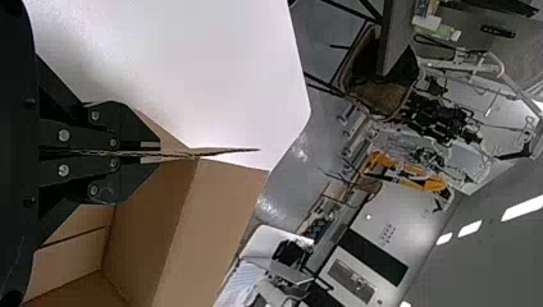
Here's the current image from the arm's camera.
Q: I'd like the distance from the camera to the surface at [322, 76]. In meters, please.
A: 2.481 meters
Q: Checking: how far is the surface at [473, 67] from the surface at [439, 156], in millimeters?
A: 1256 millimeters
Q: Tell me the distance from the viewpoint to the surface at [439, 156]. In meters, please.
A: 3.588 meters
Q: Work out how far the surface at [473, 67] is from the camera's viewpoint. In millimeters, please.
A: 2742 millimeters
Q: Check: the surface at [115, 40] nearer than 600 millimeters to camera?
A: yes
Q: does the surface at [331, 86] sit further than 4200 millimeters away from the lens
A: no
